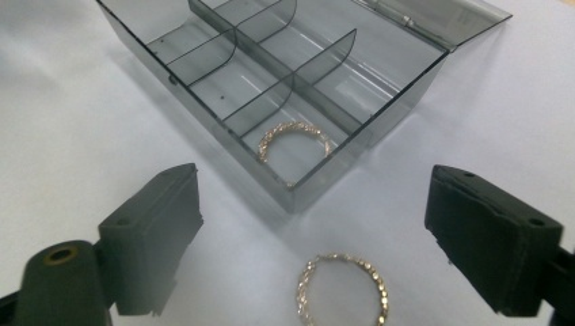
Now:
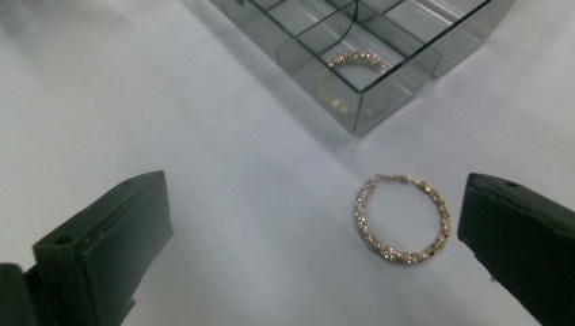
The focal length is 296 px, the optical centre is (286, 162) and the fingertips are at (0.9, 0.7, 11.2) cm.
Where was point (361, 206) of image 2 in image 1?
[302, 290]
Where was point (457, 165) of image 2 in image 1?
[394, 237]
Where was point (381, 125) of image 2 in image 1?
[321, 199]
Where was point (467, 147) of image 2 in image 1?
[402, 218]
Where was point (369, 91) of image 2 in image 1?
[300, 187]
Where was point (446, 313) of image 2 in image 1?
out of view
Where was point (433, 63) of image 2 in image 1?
[365, 141]
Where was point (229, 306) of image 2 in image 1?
out of view
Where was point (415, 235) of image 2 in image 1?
[356, 318]
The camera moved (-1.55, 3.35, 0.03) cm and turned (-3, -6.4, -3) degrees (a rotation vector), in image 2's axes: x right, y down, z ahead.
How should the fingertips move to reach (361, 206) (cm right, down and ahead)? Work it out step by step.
In image 1: (302, 290)
Lens distortion: small
With the camera's turn undone = (302, 290) rotated by (3, 6.4, 3) degrees = (329, 275)
Shift in y = 275 - 206 = 69 px
Pixels from centre = 275 - 162 = 113 px
Depth = (focal length * move down - pixels from centre * move ahead) / shift = (296 * 3.35 - 113 * 0.03) / 69 = (991.6 - 3.39) / 69 = 988.21 / 69 = 14.3 cm
Right of the camera = (x - centre x) * depth / focal length = (361 - 286) * 14.3 / 296 = 3.6 cm
Down from the camera = (y - centre y) * depth / focal length = (206 - 162) * 14.3 / 296 = 2.1 cm
Offset = (right, down, depth) - fingertips = (3.6, 2.1, 14.3) - (0.9, 0.7, 11.2) = (2.7, 1.4, 3.1) cm
Would closing now pinch that exact spot? no
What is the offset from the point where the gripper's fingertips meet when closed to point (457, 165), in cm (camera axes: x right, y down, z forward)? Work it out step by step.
In image 1: (394, 237)
Lens distortion: small
With the camera's turn undone = (394, 237) rotated by (3, 6.4, 3) degrees = (428, 230)
Shift in y = 230 - 165 = 65 px
Pixels from centre = 230 - 162 = 68 px
Depth = (focal length * move down - pixels from centre * move ahead) / shift = (296 * 3.35 - 68 * 0.03) / 65 = (991.6 - 2.04) / 65 = 989.56 / 65 = 15.2 cm
Right of the camera = (x - centre x) * depth / focal length = (457 - 286) * 15.2 / 296 = 8.8 cm
Down from the camera = (y - centre y) * depth / focal length = (165 - 162) * 15.2 / 296 = 0.2 cm
Offset = (right, down, depth) - fingertips = (8.8, 0.2, 15.2) - (0.9, 0.7, 11.2) = (7.9, -0.5, 4.0) cm
Would closing now pinch that exact spot? no
